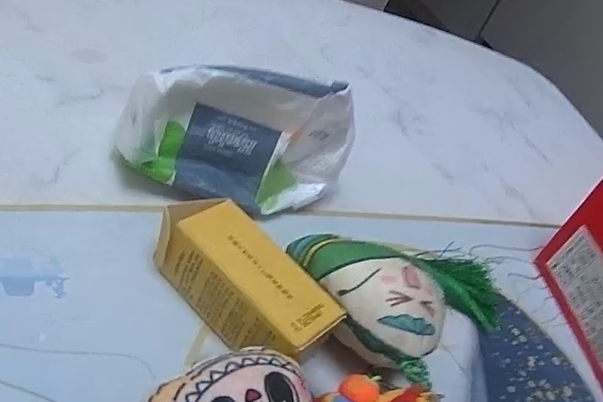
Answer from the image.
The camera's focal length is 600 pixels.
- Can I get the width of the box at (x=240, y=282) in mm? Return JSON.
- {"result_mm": 41}
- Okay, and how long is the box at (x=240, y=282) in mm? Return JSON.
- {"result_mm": 77}
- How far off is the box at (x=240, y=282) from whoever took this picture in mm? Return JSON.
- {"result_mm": 223}
